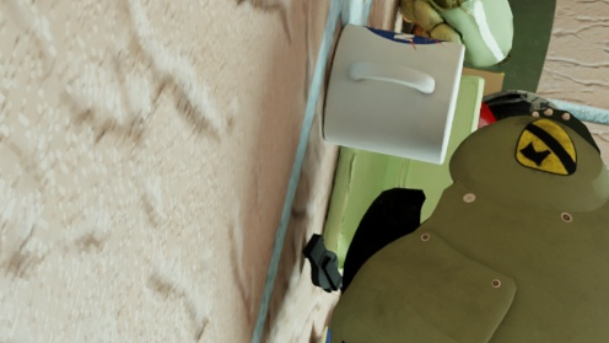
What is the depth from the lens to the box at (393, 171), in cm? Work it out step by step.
Edges: (480, 76), (339, 272)
Physical size across the line of sight ≈ 20.4 cm
Apparent size = √((480 - 339)² + (272 - 76)²) = 241 px
Focal length ≈ 1130 px
Distance = focal length · physical size / apparent size = 1130 · 20.4 / 241 = 95.7 cm
